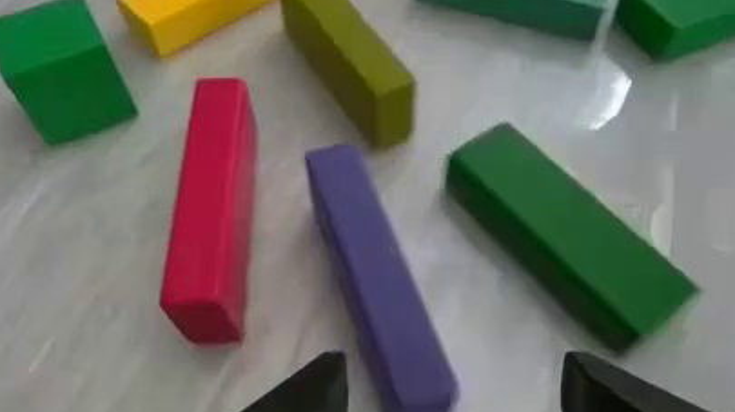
> From the camera's angle, does the purple bar at pixel (378, 287) head right if it's pushed away from the small green cube at pixel (60, 68)? Return JSON.
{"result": "yes"}
> Is the dark green bar at pixel (568, 231)'s pixel x-coordinate less than half the image width? Return JSON.
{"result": "no"}
> To blur out the red bar at pixel (209, 209) for privacy, which half of the image should I blur, left or right? Return JSON.
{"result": "left"}
> From the camera's view, which side of the small green cube at pixel (60, 68) should you push, right or left, to slide it away from the dark green bar at pixel (568, 231)? Return JSON.
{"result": "right"}
> If some code reports x(the purple bar at pixel (378, 287)) > x(the red bar at pixel (209, 209)) for this photo, which way across the image, right or left, does its x-axis run? Return JSON.
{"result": "right"}
